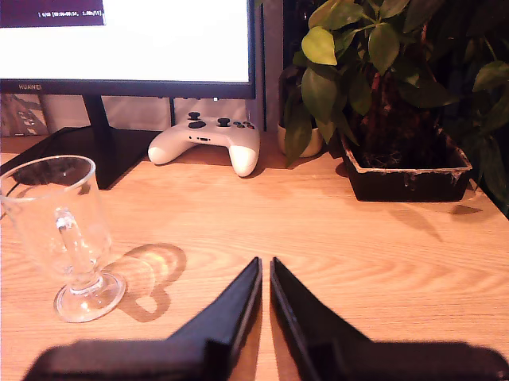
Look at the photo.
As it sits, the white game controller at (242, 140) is 0.045 meters tall.
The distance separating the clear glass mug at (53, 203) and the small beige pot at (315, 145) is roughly 0.374 meters.
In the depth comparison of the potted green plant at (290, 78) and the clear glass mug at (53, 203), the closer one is the clear glass mug.
